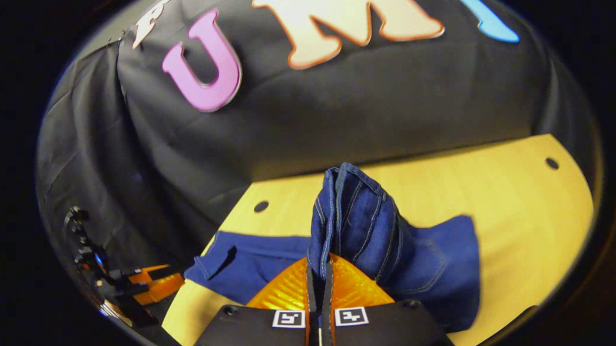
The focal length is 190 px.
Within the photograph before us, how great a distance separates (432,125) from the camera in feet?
1.054

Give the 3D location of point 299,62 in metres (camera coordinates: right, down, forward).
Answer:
(-0.017, -0.213, 0.270)

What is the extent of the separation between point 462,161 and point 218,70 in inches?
24.43

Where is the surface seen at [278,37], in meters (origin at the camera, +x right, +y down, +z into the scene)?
(-0.054, -0.258, 0.235)

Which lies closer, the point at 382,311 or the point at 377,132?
the point at 382,311

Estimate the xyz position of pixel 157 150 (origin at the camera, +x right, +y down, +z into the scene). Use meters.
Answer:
(-0.526, -0.091, 0.497)

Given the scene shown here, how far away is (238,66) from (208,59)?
8.4 cm

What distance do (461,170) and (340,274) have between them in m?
0.434

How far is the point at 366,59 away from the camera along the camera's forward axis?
24.2cm

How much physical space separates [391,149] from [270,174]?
0.335 meters

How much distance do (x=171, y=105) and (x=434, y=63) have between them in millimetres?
590

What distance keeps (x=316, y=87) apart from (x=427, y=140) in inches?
10.70

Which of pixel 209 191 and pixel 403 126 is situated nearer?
pixel 403 126

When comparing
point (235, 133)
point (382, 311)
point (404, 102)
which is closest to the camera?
point (382, 311)

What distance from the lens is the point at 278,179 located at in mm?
579

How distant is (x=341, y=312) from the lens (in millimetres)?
59

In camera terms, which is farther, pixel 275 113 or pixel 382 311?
pixel 275 113

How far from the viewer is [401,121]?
334 mm

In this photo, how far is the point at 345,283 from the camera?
9.0 cm

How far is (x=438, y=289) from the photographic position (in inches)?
6.35

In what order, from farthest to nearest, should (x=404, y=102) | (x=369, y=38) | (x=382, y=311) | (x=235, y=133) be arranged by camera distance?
(x=235, y=133) > (x=404, y=102) > (x=369, y=38) > (x=382, y=311)

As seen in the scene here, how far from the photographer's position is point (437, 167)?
394 mm

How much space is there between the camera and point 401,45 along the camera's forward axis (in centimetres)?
20.1
